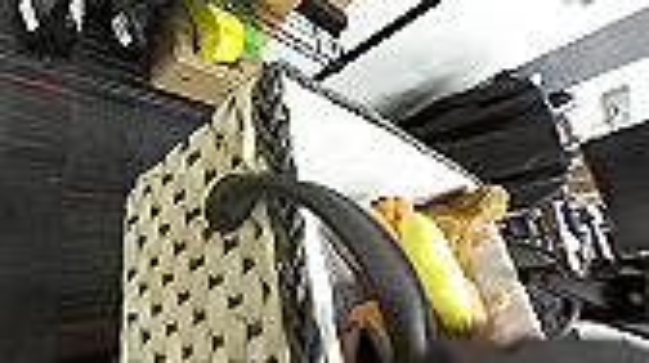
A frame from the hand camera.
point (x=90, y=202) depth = 807 mm
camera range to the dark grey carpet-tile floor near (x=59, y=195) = 764 mm
